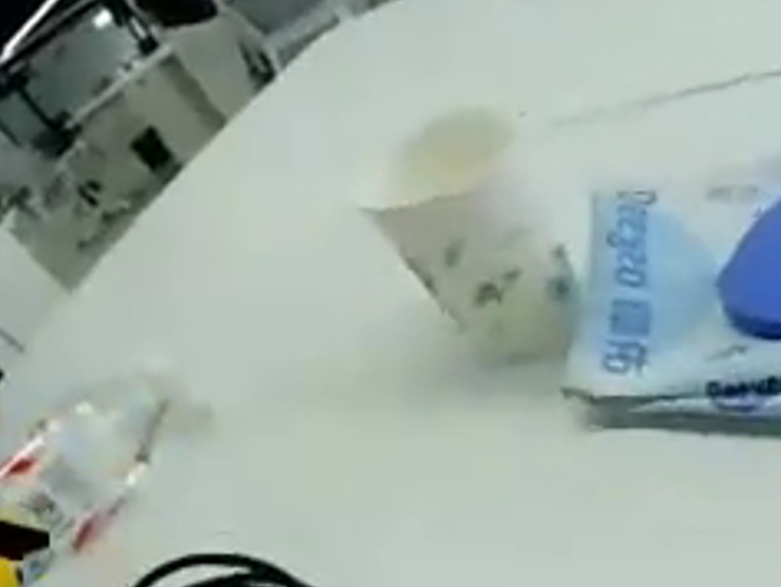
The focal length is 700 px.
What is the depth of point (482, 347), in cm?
26.9
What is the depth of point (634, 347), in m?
0.216
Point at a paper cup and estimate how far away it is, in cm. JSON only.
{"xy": [459, 212], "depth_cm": 21.9}
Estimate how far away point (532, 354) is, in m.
0.261
